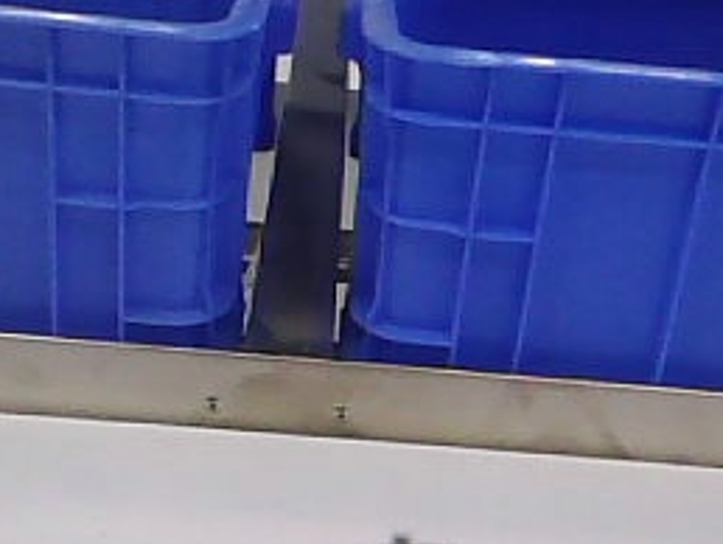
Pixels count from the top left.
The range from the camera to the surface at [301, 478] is 57.4 centimetres.
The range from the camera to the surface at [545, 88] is 54.8 centimetres.
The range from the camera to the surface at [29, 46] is 54.4 centimetres.
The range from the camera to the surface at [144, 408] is 61.0 centimetres.
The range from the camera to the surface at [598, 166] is 56.5 centimetres.
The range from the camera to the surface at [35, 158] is 56.8 centimetres.
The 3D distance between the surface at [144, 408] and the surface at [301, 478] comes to 8.4 centimetres.
